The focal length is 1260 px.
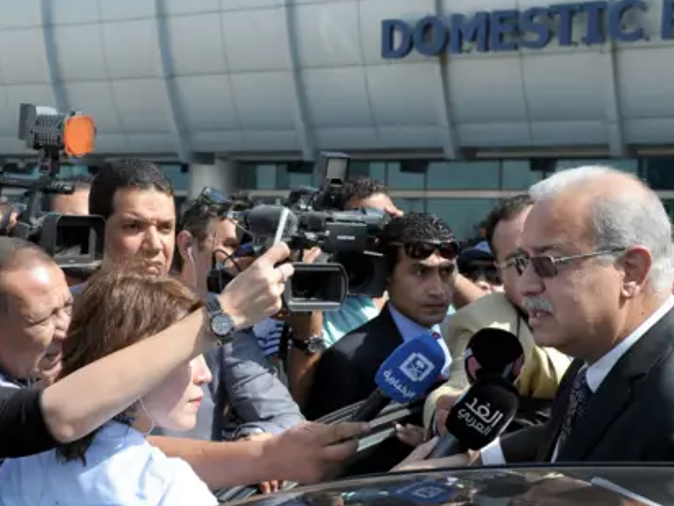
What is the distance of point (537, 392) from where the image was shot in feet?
11.7

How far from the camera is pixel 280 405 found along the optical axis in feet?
13.0

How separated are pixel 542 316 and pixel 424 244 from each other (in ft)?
6.45

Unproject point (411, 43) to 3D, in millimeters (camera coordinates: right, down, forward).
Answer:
(1044, -2941, 17818)

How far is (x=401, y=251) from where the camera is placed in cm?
478

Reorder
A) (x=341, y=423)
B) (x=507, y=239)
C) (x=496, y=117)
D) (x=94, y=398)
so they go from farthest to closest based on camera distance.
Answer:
(x=496, y=117) → (x=507, y=239) → (x=341, y=423) → (x=94, y=398)

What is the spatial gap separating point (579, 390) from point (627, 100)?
14670 mm

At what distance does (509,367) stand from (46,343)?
115cm

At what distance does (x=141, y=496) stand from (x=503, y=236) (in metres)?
2.58

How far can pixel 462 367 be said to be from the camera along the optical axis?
3534 millimetres

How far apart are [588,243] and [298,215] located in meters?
1.05

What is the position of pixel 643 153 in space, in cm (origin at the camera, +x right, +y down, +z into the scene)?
(426, -139, 1777)

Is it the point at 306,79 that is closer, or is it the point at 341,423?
the point at 341,423

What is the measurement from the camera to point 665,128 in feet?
55.6

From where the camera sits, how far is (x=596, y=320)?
8.95ft

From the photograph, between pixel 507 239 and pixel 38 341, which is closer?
pixel 38 341

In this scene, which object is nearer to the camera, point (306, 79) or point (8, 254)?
point (8, 254)

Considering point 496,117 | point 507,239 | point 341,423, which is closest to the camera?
point 341,423

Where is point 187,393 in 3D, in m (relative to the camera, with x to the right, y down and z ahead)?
(-0.31, 0.29, 2.57)

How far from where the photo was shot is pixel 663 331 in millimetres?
2671

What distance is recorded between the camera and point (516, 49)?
17.2 metres

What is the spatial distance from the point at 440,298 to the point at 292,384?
644 millimetres

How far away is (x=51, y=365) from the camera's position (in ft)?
11.2
